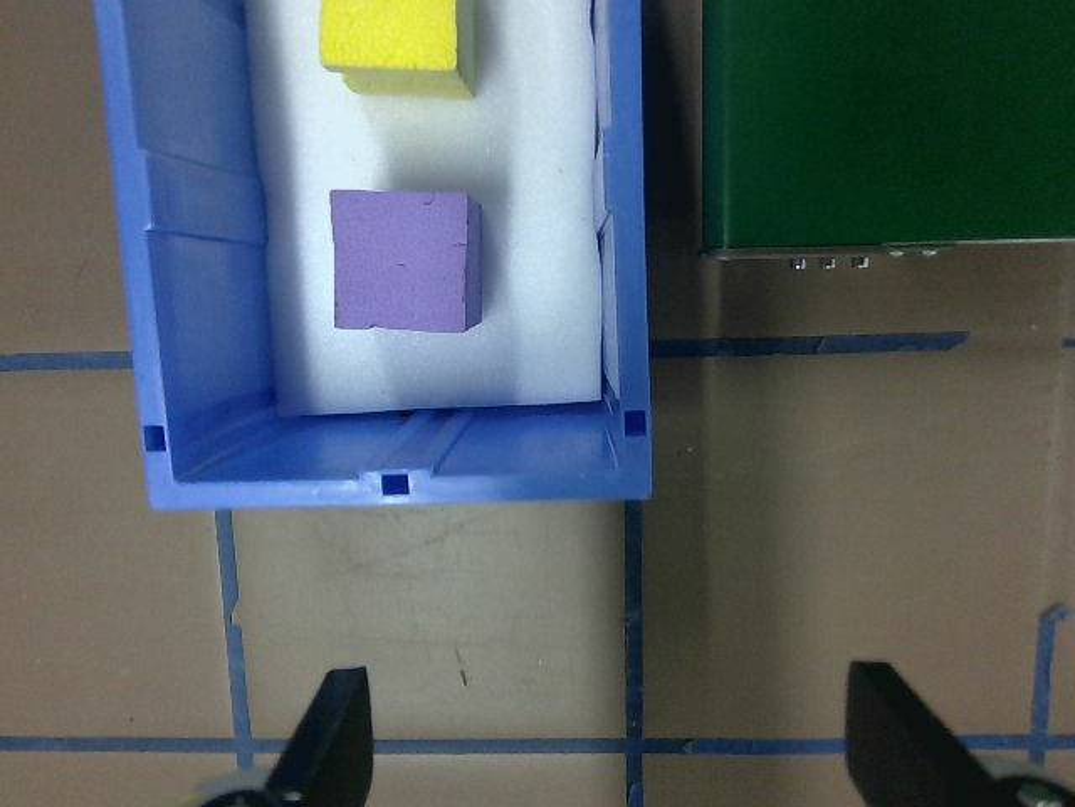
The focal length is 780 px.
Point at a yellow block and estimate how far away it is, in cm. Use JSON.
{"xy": [390, 44], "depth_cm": 29.3}
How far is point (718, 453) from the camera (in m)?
0.40
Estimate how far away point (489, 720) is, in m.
0.43
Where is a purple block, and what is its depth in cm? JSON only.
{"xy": [405, 258], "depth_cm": 30.4}
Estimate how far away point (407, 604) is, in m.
0.42
